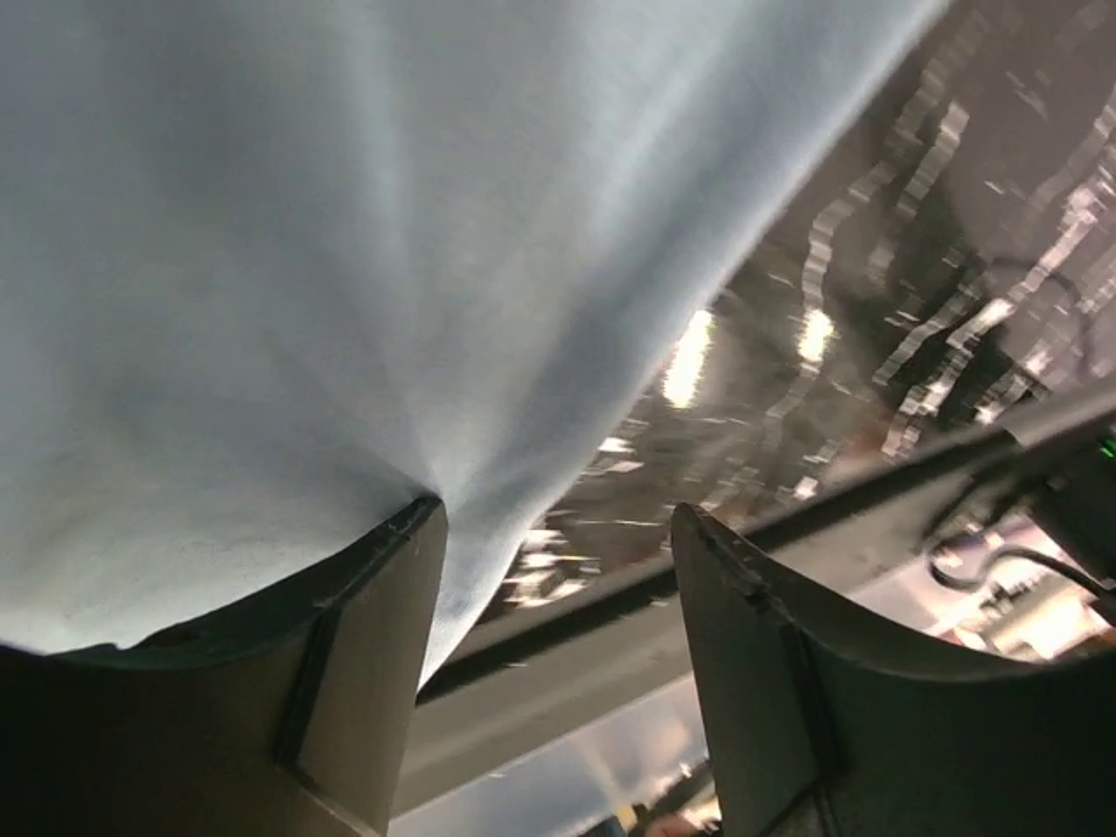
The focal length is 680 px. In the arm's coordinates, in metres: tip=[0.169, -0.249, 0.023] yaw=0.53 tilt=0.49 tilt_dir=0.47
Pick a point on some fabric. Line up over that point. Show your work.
Fabric: pixel (346, 257)
Where the gripper would land: (523, 464)
Offset right in the picture ≈ -0.025 m
Offset up in the picture ≈ 0.067 m
Picture right, in the arm's axes = (cos(yaw), sin(yaw)) = (cos(0.53), sin(0.53)) = (0.863, 0.506)
Picture up, in the arm's axes = (-sin(yaw), cos(yaw)) = (-0.506, 0.863)
Move = offset right × picture right + offset up × picture up = -0.025 × (0.863, 0.506) + 0.067 × (-0.506, 0.863) = (-0.055, 0.045) m
Goal = tip + move = (0.169, -0.249) + (-0.055, 0.045) = (0.114, -0.204) m
Length of the move = √((-0.055)² + 0.045²) = 0.071 m
Already lined up (within 0.02 m)? 0.071 ≥ 0.02, so no
